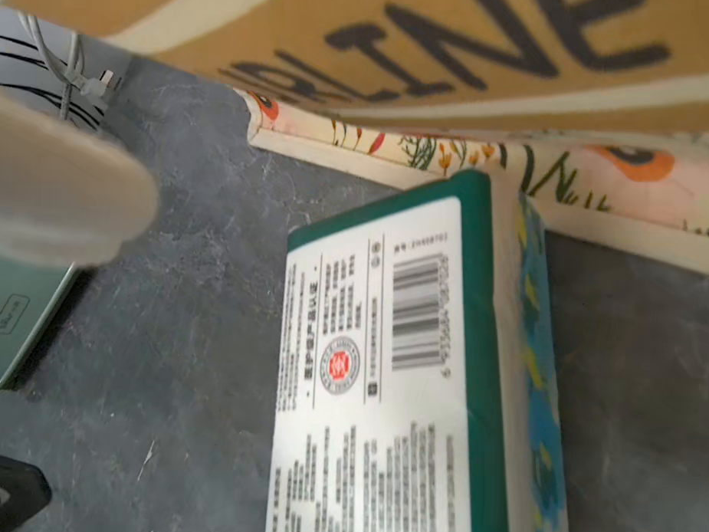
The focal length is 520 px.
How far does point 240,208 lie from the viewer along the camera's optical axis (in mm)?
341

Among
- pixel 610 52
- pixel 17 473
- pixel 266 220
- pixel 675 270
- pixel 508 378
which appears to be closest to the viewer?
pixel 610 52

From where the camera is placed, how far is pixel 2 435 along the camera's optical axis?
0.48m

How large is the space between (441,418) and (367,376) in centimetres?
2.9

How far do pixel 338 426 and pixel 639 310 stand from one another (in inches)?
4.21

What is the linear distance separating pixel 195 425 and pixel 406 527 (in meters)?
0.20

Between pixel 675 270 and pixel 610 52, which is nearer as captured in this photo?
pixel 610 52

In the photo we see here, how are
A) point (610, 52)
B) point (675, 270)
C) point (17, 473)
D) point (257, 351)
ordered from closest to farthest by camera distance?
point (610, 52) → point (675, 270) → point (17, 473) → point (257, 351)

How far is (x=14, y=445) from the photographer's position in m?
0.46

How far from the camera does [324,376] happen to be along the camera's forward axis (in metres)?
0.17

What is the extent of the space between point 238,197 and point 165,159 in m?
0.12

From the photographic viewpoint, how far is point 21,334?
17.61 inches

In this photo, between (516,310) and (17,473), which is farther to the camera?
(17,473)

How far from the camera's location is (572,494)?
164 mm

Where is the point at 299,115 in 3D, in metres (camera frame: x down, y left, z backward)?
(-0.082, 0.031, -0.313)

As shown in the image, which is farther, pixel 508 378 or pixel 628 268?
pixel 628 268

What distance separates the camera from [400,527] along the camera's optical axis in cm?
13.7

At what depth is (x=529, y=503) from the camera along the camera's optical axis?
0.14 meters

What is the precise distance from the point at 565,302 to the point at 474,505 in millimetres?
87

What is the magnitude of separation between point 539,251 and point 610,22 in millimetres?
112

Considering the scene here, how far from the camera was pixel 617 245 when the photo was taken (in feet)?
0.58

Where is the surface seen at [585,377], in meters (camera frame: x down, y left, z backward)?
(0.037, -0.081, -0.172)

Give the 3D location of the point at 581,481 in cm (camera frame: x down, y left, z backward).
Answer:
(6.8, -7.6, -16.3)
